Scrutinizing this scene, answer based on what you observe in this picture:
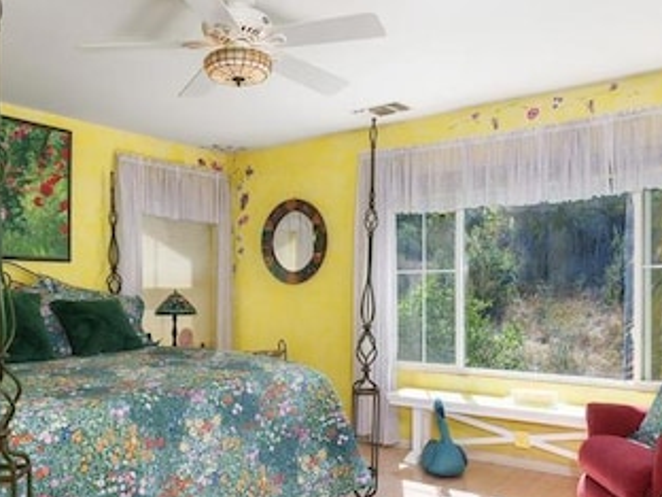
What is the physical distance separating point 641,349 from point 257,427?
2.43m

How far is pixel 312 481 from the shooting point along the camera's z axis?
3.05 meters

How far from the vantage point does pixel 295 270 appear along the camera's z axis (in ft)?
17.7

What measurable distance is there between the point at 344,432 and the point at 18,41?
263 centimetres

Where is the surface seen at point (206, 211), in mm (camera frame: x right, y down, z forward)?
(-1108, -320, 5517)

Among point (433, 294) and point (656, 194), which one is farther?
point (433, 294)

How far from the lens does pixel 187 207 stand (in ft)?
17.5

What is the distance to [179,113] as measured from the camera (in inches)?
176

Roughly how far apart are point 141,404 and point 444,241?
285cm

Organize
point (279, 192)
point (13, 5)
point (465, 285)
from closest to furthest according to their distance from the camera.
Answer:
point (13, 5), point (465, 285), point (279, 192)

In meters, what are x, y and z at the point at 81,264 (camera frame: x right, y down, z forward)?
(-1.89, 0.13, 4.65)

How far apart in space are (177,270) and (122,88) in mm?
1927

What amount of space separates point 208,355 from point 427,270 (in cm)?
197

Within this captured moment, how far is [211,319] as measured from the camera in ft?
18.5

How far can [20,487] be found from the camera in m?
2.02

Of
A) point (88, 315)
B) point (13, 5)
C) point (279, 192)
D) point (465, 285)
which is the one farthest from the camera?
point (279, 192)

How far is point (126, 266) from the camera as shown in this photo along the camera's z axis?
4838mm

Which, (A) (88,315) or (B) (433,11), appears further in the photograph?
(A) (88,315)

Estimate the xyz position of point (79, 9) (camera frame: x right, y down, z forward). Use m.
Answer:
(-1.14, -1.08, 2.85)

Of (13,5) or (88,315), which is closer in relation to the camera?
(13,5)

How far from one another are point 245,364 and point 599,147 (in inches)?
99.1

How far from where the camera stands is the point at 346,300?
16.5ft

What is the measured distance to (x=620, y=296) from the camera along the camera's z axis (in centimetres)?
392
